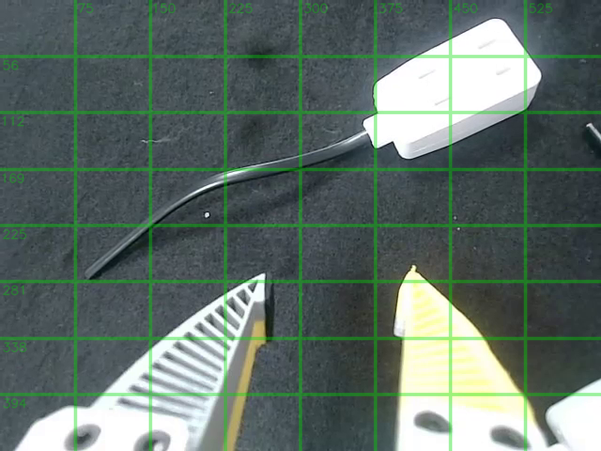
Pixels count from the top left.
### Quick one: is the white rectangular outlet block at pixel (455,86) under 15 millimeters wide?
No

